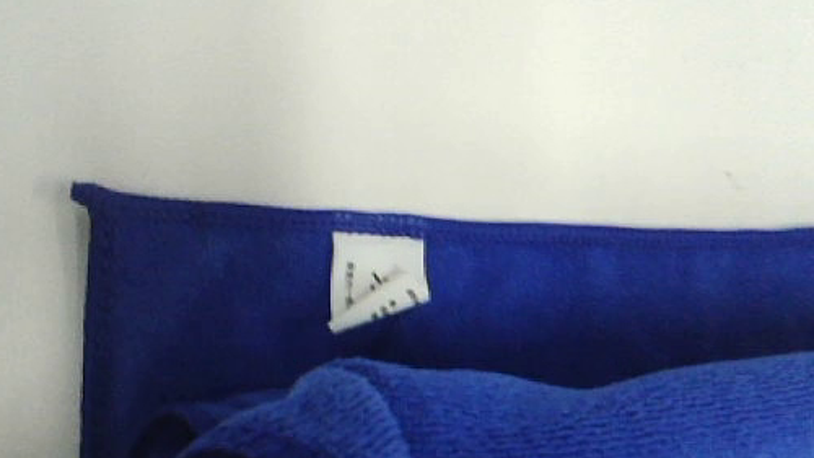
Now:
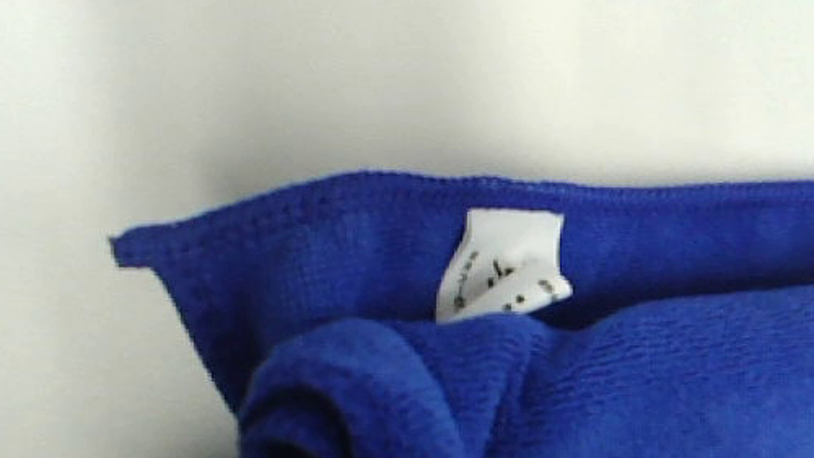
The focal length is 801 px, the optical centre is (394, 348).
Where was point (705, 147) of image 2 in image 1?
[444, 196]
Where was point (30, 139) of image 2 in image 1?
out of view
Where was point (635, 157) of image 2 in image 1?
[388, 197]
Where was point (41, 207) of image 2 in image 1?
out of view
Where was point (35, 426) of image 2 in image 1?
out of view
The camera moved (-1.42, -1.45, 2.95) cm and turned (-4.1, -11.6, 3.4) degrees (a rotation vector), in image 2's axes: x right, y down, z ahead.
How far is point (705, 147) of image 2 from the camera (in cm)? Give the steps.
Same point in image 1: (444, 196)
Lens distortion: small
Without the rotation = (444, 196) rotated by (4.1, 11.6, -3.4) degrees = (602, 122)
Parallax in x = 602 − 705 = -103 px
Pixels from centre = 602 − 394 = 208 px
Depth = (focal length × move right − pixels from centre × move ahead) / parallax = (801 × (-1.42) − 208 × 2.95) / (-103) = (-1137.42 − 613.6) / (-103) = -1751.02 / (-103) = 17.0 cm
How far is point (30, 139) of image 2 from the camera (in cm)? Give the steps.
Same point in image 1: out of view, so can't triangulate
Depth ≈ 14.9 cm
